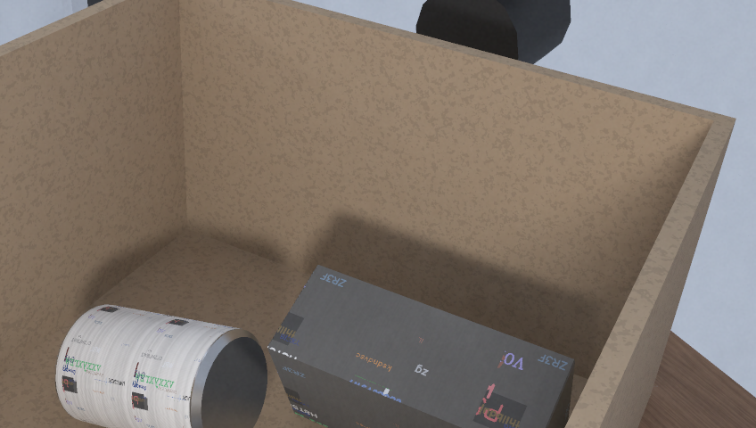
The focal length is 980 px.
Seen from the camera, of the box at pixel (410, 364) and the spot at pixel (166, 224) the further one is the spot at pixel (166, 224).
The depth of the can at pixel (159, 371) is 553 millimeters.
The z-distance from the camera to the spot at pixel (305, 236) is 755 millimeters.
The z-distance from the camera to the spot at pixel (127, 324) is 584 millimeters.
